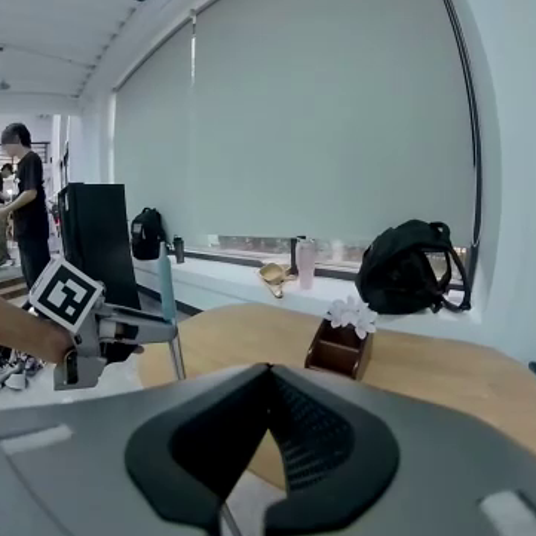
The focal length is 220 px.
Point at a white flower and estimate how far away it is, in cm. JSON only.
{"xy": [352, 314], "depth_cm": 45.9}
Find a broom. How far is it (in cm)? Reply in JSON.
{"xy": [168, 285], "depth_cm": 31.7}
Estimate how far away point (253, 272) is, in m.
1.46
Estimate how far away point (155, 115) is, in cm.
175.5
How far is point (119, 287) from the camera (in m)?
1.46
